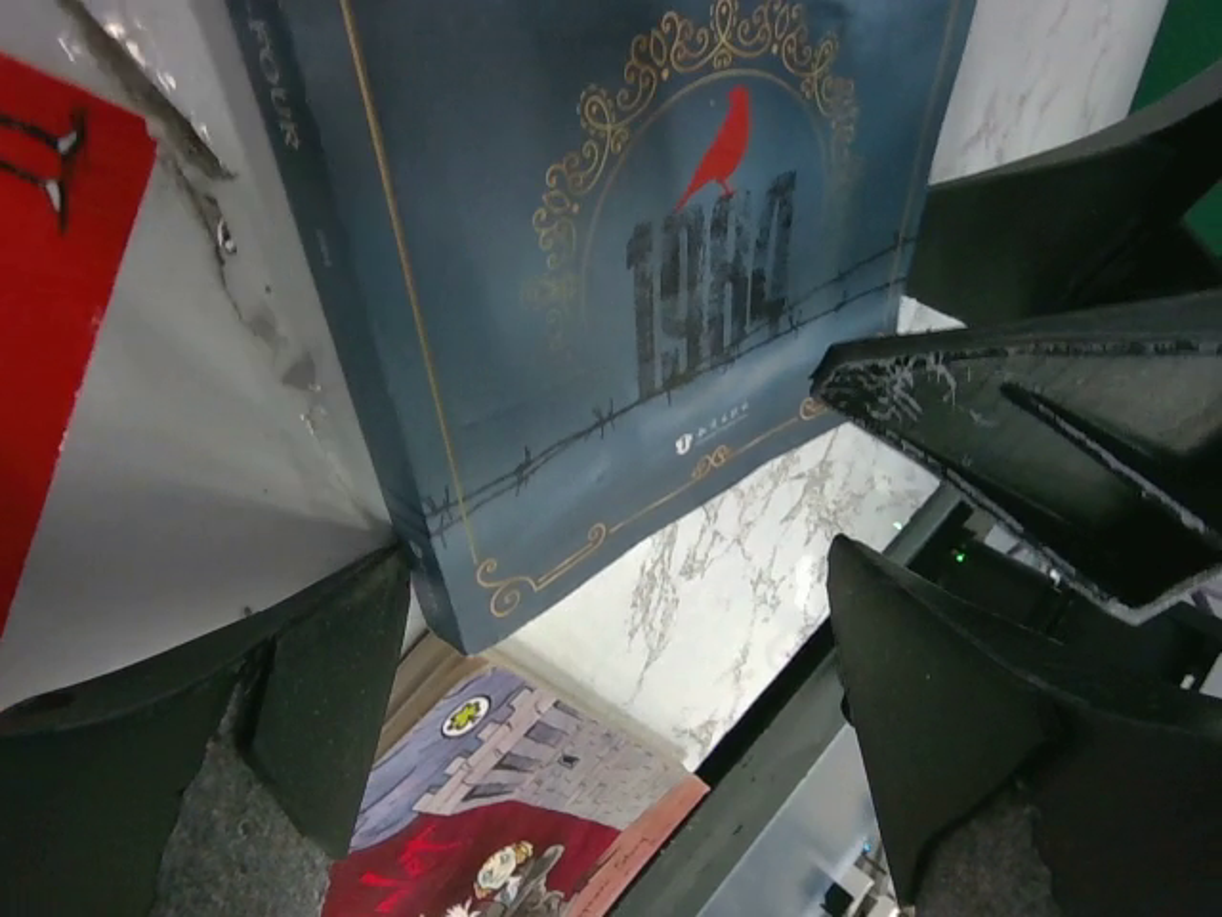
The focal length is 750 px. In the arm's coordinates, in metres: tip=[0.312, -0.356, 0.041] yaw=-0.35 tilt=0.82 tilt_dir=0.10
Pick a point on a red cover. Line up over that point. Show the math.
Red cover: at (73, 151)
Where the gripper would land: (567, 524)
Offset right in the picture ≈ -0.065 m
Offset up in the picture ≈ 0.083 m
Picture right, in the arm's axes = (cos(yaw), sin(yaw)) = (cos(-0.35), sin(-0.35)) = (0.939, -0.343)
Picture up, in the arm's axes = (-sin(yaw), cos(yaw)) = (0.343, 0.939)
Move = offset right * picture right + offset up * picture up = -0.065 * (0.939, -0.343) + 0.083 * (0.343, 0.939) = (-0.033, 0.100) m
New position = tip + move = (0.312, -0.356) + (-0.033, 0.100) = (0.279, -0.256) m
Length of the move = sqrt((-0.033)^2 + 0.100^2) = 0.105 m
Lined up already (within 0.02 m)? 0.105 >= 0.02, so no
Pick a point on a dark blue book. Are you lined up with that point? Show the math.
Dark blue book: at (596, 228)
Where the gripper would land: (567, 524)
Offset right in the picture ≈ 0.007 m
Offset up in the picture ≈ 0.061 m
Picture right, in the arm's axes = (cos(yaw), sin(yaw)) = (cos(-0.35), sin(-0.35)) = (0.939, -0.343)
Picture up, in the arm's axes = (-sin(yaw), cos(yaw)) = (0.343, 0.939)
Move = offset right * picture right + offset up * picture up = 0.007 * (0.939, -0.343) + 0.061 * (0.343, 0.939) = (0.027, 0.055) m
New position = tip + move = (0.312, -0.356) + (0.027, 0.055) = (0.339, -0.301) m
Length of the move = sqrt(0.027^2 + 0.055^2) = 0.061 m
Lined up (within 0.02 m)? 0.061 >= 0.02, so no
